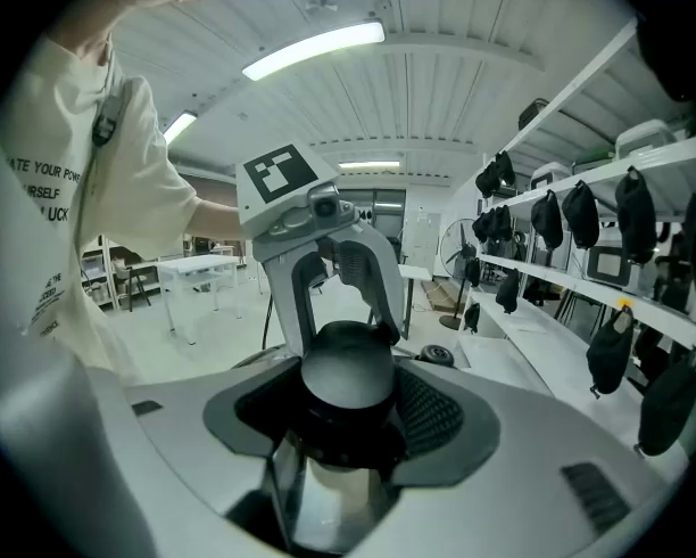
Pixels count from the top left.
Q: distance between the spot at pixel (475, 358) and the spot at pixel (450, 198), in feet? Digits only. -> 13.4
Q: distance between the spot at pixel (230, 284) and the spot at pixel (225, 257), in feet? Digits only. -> 5.2
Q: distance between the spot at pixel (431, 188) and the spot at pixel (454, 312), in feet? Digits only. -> 10.8
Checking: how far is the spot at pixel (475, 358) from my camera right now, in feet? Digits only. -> 4.0
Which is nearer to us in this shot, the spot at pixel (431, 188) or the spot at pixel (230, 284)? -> spot at pixel (230, 284)
